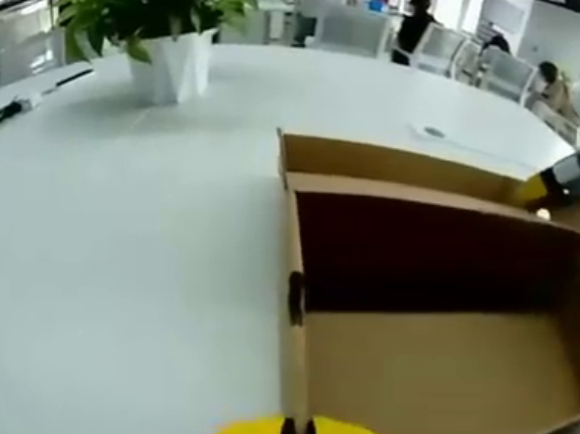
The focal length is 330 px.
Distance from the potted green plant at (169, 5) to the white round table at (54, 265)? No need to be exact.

approximately 0.39 metres

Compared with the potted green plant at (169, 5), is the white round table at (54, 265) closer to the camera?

yes

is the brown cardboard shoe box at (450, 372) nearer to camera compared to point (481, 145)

yes

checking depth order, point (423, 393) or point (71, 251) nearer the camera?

point (423, 393)

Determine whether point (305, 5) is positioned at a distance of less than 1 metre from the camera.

no

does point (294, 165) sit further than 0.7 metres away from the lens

no

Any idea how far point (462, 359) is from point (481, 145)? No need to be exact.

approximately 0.49 metres

